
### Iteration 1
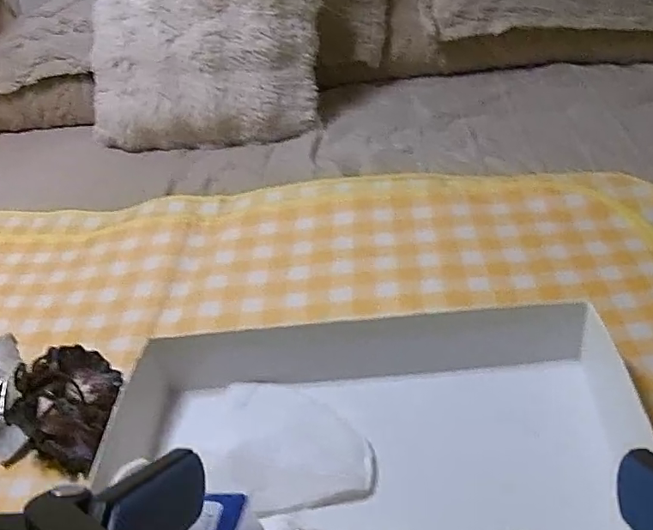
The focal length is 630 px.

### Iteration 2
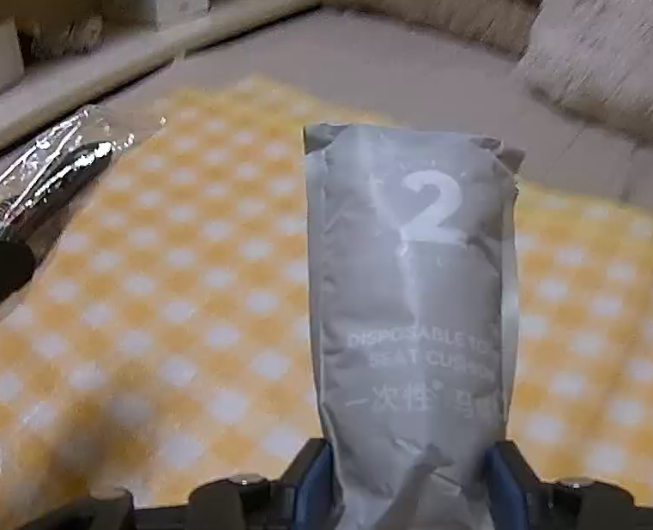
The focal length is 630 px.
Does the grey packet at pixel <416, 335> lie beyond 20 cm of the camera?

nope

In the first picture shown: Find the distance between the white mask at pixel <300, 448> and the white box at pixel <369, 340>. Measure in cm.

9.1 cm

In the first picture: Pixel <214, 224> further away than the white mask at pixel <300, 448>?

yep

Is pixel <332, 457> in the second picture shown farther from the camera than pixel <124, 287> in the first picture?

nope

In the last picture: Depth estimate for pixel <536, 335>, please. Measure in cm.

39.0 cm

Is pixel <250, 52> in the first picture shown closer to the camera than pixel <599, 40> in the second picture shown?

nope

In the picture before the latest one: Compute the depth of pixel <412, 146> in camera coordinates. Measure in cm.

78.0 cm

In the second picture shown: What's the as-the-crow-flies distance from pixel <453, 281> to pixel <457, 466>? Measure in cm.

4.2 cm

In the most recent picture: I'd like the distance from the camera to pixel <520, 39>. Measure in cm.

77.8 cm

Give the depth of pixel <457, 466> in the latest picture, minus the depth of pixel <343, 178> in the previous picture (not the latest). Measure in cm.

-58.5 cm

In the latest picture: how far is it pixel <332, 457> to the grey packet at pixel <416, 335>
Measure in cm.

3.2 cm

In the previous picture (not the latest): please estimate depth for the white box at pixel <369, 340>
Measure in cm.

44.5 cm

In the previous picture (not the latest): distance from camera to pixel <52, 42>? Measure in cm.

96.8 cm

